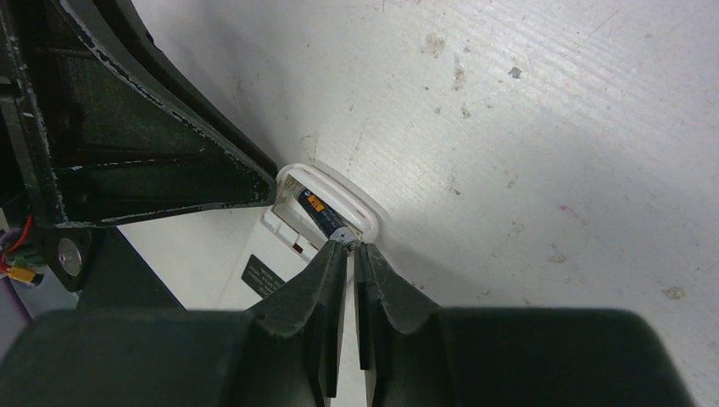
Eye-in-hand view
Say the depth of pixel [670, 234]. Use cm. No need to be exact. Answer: 12 centimeters
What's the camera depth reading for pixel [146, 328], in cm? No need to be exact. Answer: 3 centimeters
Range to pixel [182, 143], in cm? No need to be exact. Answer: 15 centimeters
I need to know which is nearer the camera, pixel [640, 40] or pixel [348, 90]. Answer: Pixel [640, 40]
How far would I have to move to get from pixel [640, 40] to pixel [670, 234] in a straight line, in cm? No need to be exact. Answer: 7 centimeters
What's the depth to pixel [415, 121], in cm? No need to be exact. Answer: 16 centimeters
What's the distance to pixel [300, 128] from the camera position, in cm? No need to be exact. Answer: 18 centimeters
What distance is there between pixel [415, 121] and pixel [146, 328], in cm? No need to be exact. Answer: 14 centimeters
